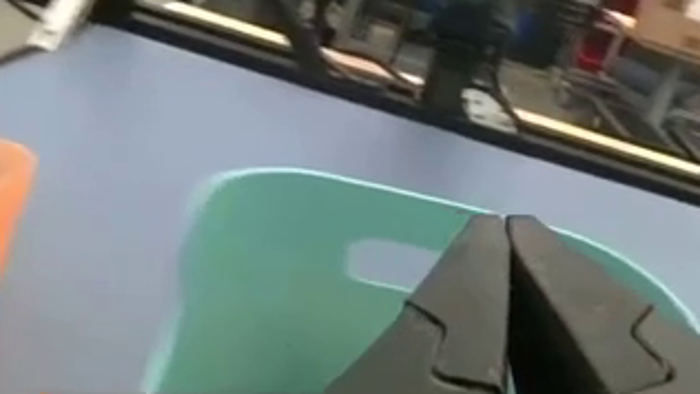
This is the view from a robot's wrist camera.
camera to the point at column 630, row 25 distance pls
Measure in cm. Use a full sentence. The camera sees the point at column 630, row 25 at a depth of 281.9 centimeters.
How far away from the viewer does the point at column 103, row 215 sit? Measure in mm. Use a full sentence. The z-distance from the camera to the point at column 103, row 215 is 448 millimeters.
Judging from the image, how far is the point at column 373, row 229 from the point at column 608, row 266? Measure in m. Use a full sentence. distance from the point at column 373, row 229 to the point at column 608, row 266 is roughly 0.099 meters
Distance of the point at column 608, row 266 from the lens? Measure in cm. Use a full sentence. The depth of the point at column 608, row 266 is 29.2 centimeters.
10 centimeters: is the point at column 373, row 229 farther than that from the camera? yes
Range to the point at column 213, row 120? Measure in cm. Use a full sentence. From where the picture was taken, the point at column 213, row 120 is about 61.4 centimeters away.
